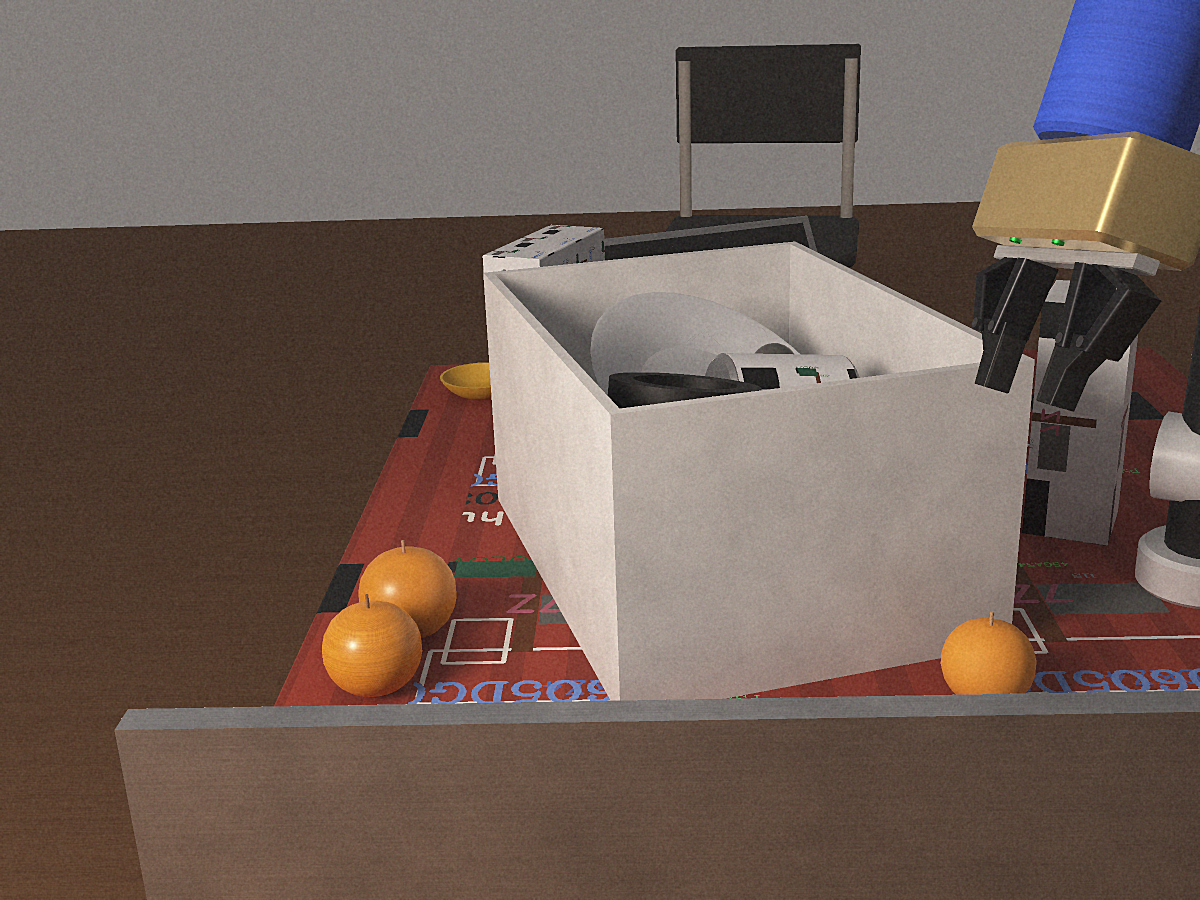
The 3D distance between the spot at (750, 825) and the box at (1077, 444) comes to 562 mm.
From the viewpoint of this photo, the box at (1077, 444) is 1125 mm away.
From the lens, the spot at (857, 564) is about 932 mm away.
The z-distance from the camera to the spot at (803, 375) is 1047 mm.
